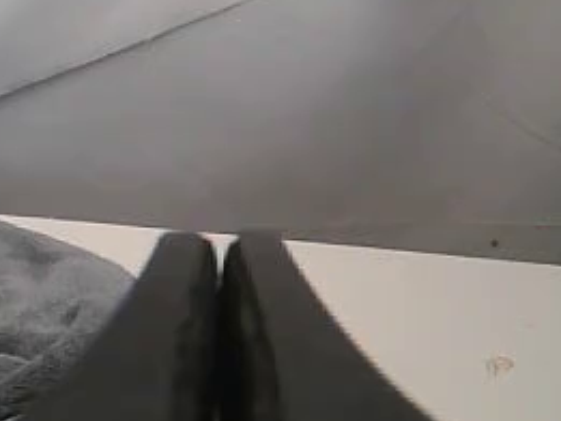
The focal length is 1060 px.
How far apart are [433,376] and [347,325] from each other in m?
0.067

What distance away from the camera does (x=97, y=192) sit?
1073 mm

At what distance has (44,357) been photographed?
52.9cm

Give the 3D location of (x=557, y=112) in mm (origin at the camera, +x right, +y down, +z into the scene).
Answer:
(251, -90, 981)

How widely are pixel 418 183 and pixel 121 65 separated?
0.305 metres

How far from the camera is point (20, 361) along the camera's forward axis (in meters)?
0.523

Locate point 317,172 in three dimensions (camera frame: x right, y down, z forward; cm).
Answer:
(3.5, -3.6, 103.3)

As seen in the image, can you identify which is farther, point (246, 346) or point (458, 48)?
point (458, 48)

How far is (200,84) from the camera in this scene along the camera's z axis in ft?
3.299

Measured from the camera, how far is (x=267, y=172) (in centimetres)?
103.9

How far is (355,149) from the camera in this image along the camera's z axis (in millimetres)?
1017

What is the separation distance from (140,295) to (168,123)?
937 millimetres

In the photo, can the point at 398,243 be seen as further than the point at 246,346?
Yes

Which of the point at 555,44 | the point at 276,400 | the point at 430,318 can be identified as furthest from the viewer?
the point at 555,44

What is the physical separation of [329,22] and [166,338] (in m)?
0.893

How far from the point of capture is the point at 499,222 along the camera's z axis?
1032 millimetres

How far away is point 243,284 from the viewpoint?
103 millimetres

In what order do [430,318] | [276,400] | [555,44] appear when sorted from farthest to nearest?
[555,44], [430,318], [276,400]

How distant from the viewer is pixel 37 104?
1.035 m

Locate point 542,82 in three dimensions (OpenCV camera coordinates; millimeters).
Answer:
(236, -116, 970)

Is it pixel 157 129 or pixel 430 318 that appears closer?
pixel 430 318

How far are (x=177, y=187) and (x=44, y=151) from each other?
0.141m

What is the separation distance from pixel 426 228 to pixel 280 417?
38.30 inches
